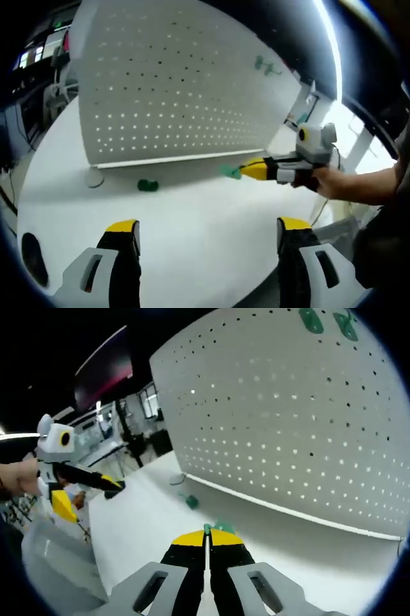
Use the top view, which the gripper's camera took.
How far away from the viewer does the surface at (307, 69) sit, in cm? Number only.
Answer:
273.0
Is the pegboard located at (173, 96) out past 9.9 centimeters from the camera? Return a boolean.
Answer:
True
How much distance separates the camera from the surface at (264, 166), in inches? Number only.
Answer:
8.6
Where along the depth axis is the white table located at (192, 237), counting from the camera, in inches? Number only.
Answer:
8.3
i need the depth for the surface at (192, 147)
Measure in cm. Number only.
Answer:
36.6
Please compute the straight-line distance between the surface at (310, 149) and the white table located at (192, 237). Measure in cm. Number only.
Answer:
25.6
